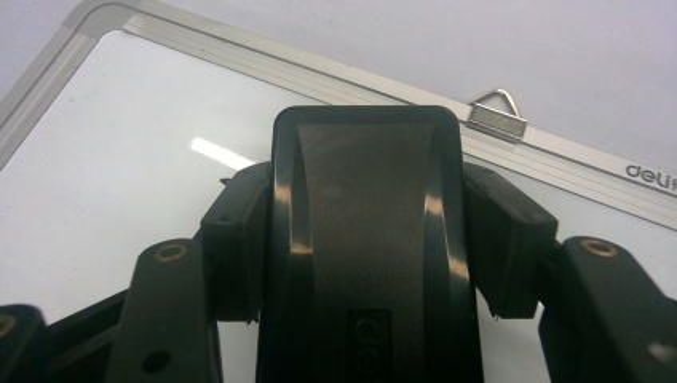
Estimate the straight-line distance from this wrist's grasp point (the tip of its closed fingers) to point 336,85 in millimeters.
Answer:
47

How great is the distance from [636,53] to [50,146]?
22.6 centimetres

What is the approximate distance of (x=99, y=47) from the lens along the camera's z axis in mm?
139

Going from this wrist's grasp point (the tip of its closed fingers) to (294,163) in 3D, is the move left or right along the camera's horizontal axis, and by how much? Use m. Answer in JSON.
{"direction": "left", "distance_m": 0.019}

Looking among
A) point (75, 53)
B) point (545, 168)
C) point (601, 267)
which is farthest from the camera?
point (75, 53)

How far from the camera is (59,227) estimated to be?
0.118m

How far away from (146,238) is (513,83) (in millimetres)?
145

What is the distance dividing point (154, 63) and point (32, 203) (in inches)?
2.62

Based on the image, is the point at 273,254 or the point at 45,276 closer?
the point at 273,254

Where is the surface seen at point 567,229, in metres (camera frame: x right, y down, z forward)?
(0.072, 0.012, 0.107)

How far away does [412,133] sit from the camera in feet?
0.285

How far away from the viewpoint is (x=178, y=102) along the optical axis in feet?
0.423

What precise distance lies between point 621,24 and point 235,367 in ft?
0.630

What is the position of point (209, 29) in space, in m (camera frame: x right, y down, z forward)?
(-0.050, -0.063, 0.134)

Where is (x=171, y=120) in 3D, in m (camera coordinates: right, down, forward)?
(-0.061, -0.026, 0.127)

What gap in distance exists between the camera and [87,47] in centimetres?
13.7

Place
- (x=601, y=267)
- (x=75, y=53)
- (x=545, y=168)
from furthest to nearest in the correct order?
(x=75, y=53) → (x=545, y=168) → (x=601, y=267)

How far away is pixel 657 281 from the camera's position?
4.03 inches

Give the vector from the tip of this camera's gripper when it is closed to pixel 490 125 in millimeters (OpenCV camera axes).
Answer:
(42, -28, 3)

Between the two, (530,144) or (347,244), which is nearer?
(347,244)

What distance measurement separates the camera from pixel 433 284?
0.247ft

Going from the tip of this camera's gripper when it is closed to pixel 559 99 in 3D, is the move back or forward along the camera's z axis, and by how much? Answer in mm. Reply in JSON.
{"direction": "forward", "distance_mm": 19}

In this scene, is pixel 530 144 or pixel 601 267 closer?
pixel 601 267

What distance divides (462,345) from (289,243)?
0.043m

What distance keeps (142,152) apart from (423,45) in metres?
0.116

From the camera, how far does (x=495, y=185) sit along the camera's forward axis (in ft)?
0.267

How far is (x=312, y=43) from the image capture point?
0.144 metres
